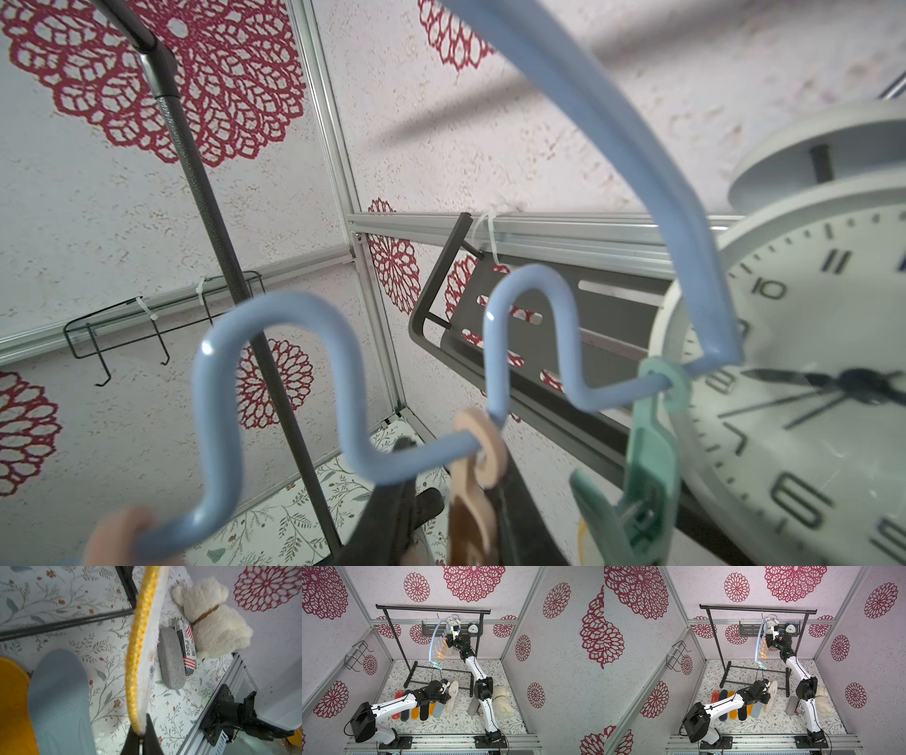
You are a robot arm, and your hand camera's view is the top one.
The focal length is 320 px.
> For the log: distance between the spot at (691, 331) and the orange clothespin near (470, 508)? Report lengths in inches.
About 4.1 inches.
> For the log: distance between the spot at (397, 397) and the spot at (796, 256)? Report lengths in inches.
About 30.6 inches.
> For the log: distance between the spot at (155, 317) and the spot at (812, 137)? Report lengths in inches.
About 27.7 inches.
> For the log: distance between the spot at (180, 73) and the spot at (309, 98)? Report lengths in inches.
About 7.6 inches.
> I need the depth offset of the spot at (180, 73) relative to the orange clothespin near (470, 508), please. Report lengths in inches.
About 16.9 inches.
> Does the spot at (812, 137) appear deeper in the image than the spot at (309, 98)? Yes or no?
No.
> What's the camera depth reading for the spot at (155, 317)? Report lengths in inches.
About 19.5 inches.
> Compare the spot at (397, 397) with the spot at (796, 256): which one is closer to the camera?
The spot at (796, 256).
